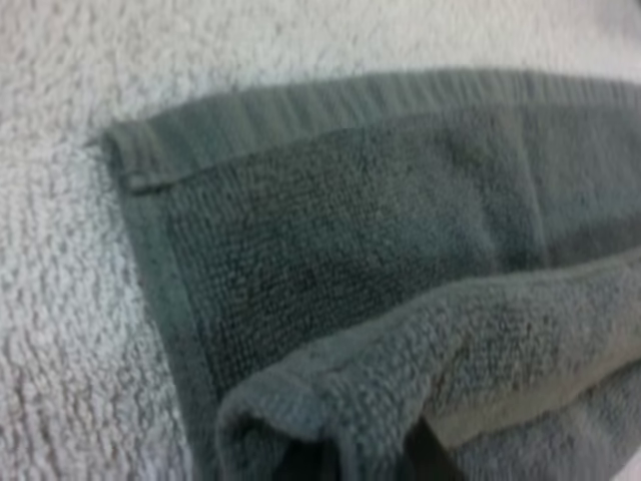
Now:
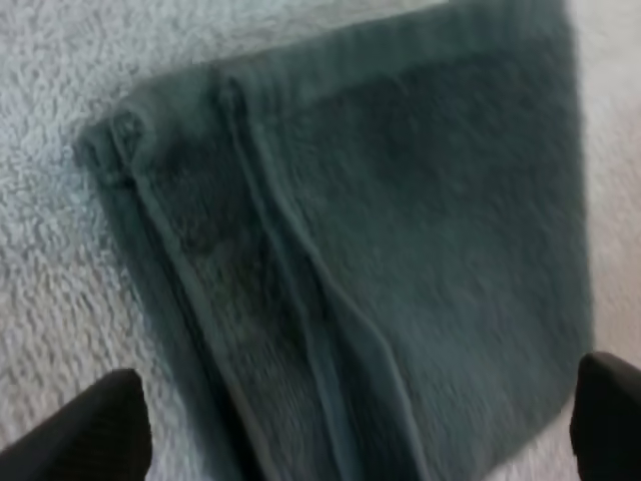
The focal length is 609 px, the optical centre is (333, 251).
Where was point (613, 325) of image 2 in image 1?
out of view
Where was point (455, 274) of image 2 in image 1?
out of view
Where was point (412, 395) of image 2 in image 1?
out of view
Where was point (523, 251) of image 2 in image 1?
out of view
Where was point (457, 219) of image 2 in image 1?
out of view
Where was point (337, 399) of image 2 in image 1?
out of view
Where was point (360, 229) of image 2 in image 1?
out of view
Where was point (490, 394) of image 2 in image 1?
out of view
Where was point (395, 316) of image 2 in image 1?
out of view
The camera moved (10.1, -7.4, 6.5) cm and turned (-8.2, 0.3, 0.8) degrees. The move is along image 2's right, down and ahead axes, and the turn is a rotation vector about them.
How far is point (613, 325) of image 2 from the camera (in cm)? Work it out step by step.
Match in image 1: out of view, so can't triangulate
Depth ≈ 21.1 cm
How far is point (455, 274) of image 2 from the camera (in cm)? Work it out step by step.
Match in image 1: out of view, so can't triangulate
Depth ≈ 14.1 cm
